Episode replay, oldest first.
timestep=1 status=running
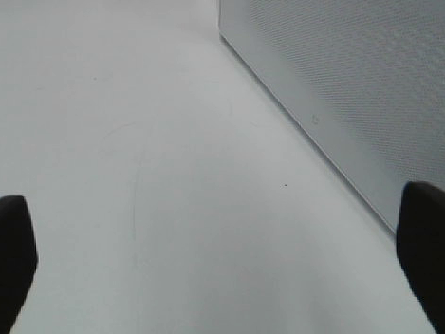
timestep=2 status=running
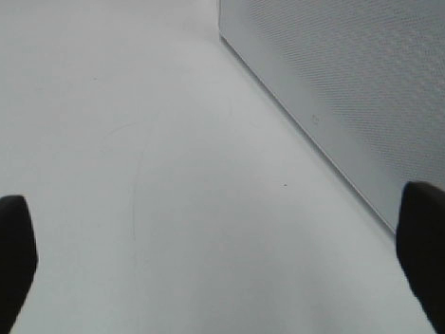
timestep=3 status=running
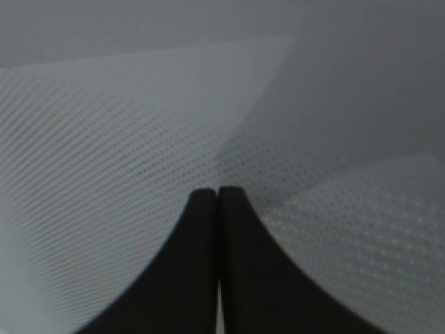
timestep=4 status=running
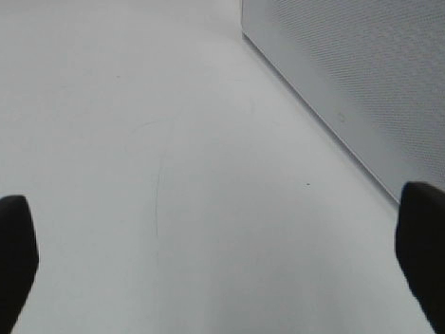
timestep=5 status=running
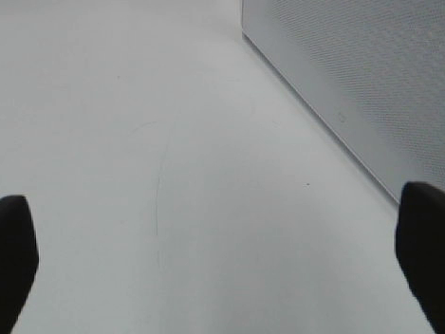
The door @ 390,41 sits 0.333 m from the camera.
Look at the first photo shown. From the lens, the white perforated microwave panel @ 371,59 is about 0.331 m away.
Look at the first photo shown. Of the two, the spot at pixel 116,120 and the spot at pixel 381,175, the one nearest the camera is the spot at pixel 381,175.
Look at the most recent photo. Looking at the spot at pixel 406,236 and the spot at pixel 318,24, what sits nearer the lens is the spot at pixel 406,236.
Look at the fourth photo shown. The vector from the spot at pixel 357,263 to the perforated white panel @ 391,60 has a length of 0.161 m.
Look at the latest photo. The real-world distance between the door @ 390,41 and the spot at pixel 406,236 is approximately 0.249 m.
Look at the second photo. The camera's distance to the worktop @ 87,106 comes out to 0.473 m.
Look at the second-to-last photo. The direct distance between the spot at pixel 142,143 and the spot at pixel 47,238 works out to 0.121 m.
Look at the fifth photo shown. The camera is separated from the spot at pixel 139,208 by 0.412 m.
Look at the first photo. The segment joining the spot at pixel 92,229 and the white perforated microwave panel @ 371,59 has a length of 0.258 m.
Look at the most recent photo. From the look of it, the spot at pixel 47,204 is 0.414 m from the camera.
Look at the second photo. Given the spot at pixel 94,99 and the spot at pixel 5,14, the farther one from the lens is the spot at pixel 5,14.
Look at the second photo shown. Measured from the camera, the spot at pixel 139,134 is 0.455 m away.
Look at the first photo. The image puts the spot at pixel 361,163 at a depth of 0.396 m.
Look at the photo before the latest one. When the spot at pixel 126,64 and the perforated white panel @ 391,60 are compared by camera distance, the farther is the spot at pixel 126,64.
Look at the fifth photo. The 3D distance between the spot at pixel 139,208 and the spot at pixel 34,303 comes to 0.107 m.
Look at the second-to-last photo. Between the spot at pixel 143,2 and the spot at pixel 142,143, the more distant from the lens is the spot at pixel 143,2.
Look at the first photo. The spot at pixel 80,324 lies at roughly 0.351 m from the camera.
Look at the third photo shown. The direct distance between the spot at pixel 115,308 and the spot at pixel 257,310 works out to 0.021 m.
